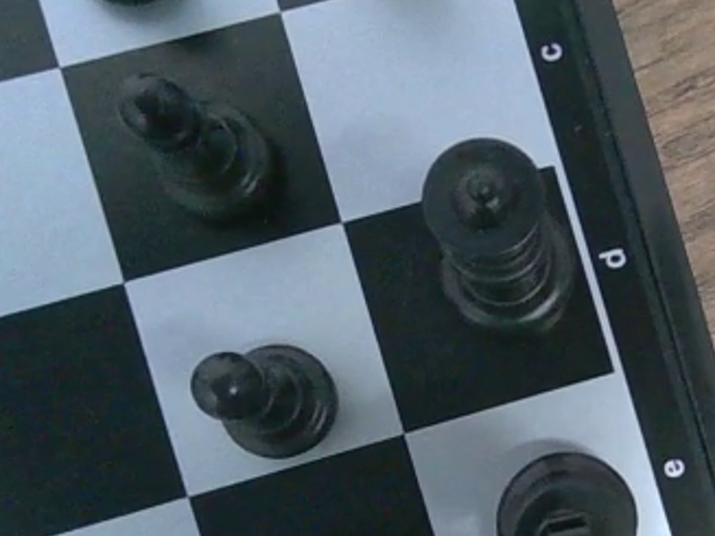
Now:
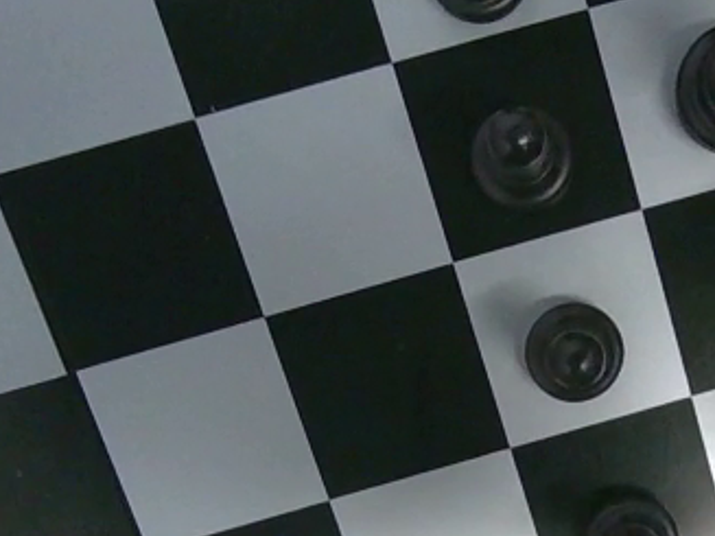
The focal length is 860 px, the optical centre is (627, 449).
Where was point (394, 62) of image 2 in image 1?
[191, 494]
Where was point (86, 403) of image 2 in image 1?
out of view
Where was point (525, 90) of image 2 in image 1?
[336, 520]
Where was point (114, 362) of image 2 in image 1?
out of view
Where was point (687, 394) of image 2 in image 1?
out of view
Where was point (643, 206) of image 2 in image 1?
out of view
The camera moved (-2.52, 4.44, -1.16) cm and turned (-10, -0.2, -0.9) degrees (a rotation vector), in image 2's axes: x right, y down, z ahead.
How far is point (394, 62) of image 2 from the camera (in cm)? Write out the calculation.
Same point in image 1: (191, 494)
Lens distortion: small
With the camera's turn undone = (191, 494) rotated by (10, 0.2, 0.9) degrees = (192, 336)
Parallax in y = 336 − 62 = 274 px
Pixels from centre = 336 − 449 = -113 px
Depth = (focal length × move down − pixels from centre × move ahead) ÷ parallax = (860 × 4.44 − (-113) × (-1.16)) ÷ 274 = (3818.4 − 131.08) ÷ 274 = 3687.32 ÷ 274 = 13.5 cm
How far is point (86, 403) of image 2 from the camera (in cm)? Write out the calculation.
Same point in image 1: out of view, so can't triangulate
Depth ≈ 13.8 cm
